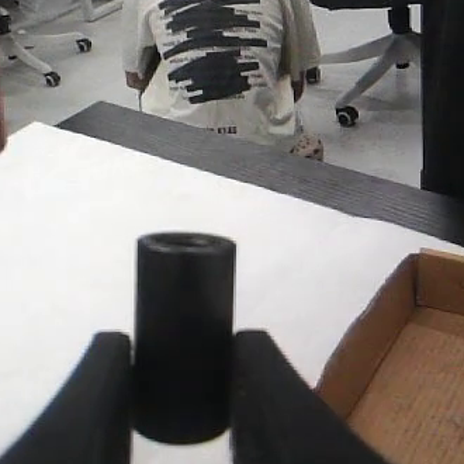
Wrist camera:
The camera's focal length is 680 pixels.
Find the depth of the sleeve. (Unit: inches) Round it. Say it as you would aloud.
four inches
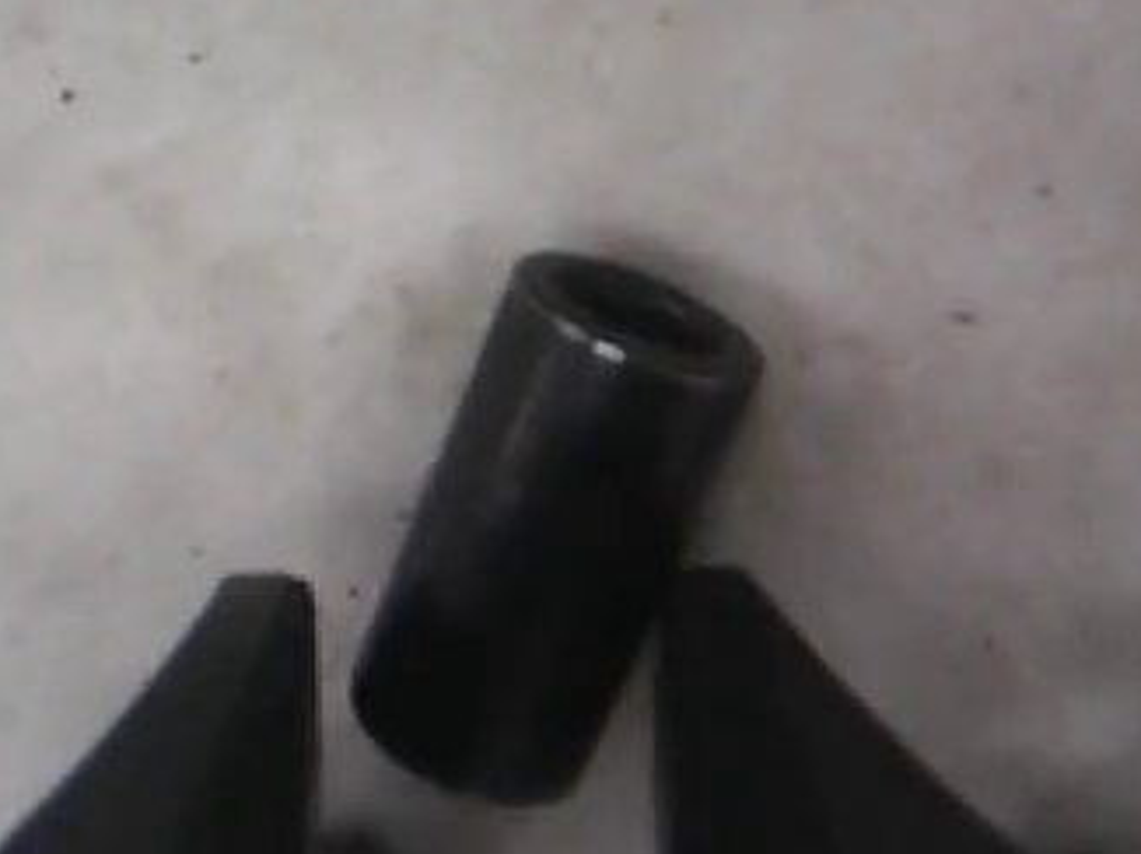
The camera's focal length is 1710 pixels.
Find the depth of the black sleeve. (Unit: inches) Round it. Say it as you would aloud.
four inches
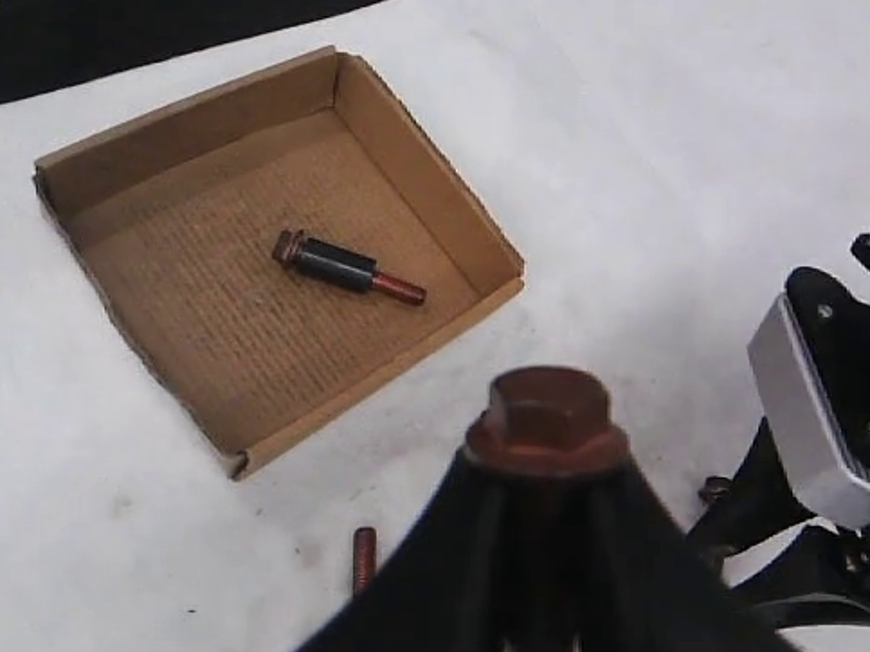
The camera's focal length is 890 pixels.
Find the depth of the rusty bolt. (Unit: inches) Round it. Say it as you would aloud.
four inches
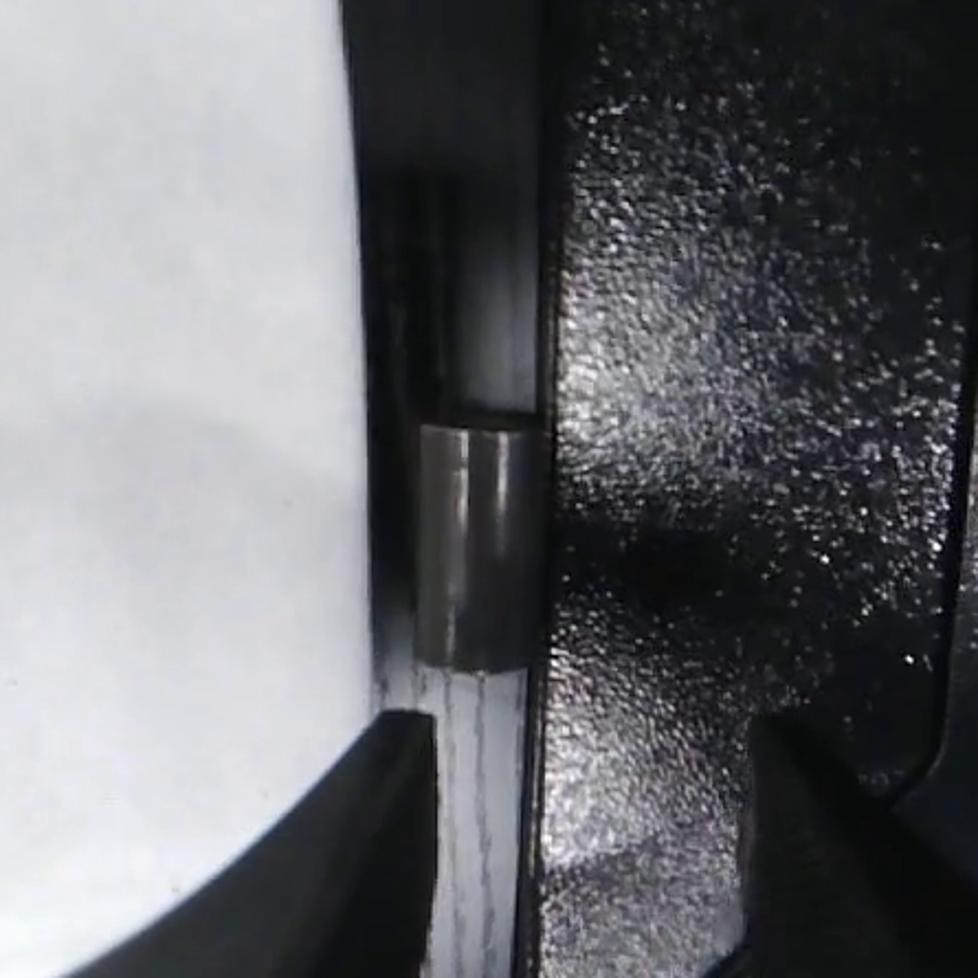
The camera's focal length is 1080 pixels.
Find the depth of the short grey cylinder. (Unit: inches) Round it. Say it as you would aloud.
six inches
